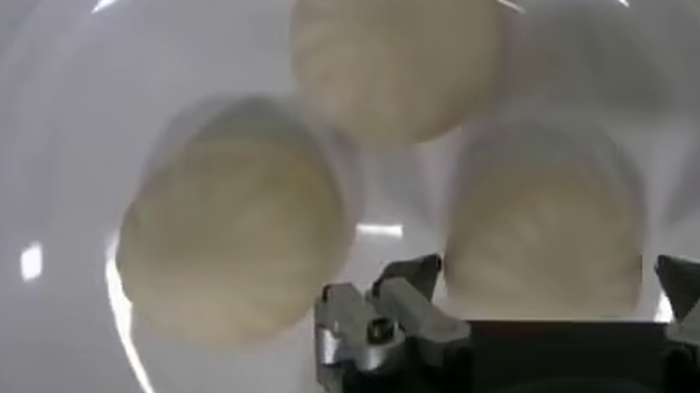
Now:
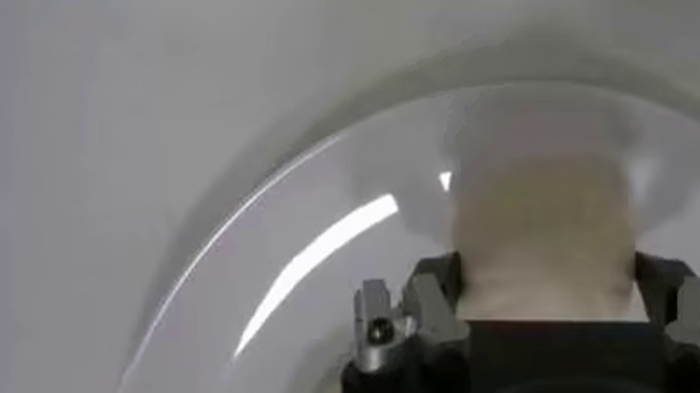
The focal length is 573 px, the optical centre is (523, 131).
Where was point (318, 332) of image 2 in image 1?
[185, 99]
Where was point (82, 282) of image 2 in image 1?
out of view
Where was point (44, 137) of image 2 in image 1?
out of view
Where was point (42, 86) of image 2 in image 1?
out of view
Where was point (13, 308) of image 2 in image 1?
out of view
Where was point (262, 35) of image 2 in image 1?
out of view
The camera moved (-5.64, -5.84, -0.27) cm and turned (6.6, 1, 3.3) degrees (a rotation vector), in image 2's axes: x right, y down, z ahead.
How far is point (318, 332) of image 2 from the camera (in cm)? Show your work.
Same point in image 1: (185, 99)
Lens distortion: small
Without the rotation = (185, 99) rotated by (-6.6, -1, -3.3) degrees = (171, 185)
Shift in x = 171 - 318 = -147 px
Pixels from centre = 171 - 523 = -352 px
Depth = (focal length * move right - pixels from centre * move ahead) / shift = (573 * (-5.64) - (-352) * (-0.27)) / (-147) = (-3231.72 - 95.04) / (-147) = -3326.76 / (-147) = 22.6 cm
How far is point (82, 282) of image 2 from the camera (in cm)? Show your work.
Same point in image 1: out of view, so can't triangulate
Depth: about 23.1 cm
